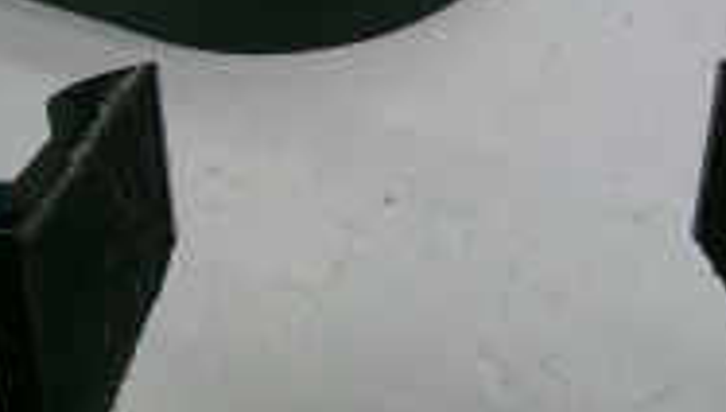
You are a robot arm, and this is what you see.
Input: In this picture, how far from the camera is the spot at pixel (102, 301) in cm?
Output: 8.7cm.
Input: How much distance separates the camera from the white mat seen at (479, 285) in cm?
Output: 18.0cm.
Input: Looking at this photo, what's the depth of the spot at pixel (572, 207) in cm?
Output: 19.1cm.
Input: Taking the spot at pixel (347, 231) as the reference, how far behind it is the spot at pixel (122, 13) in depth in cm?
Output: 4.6cm.
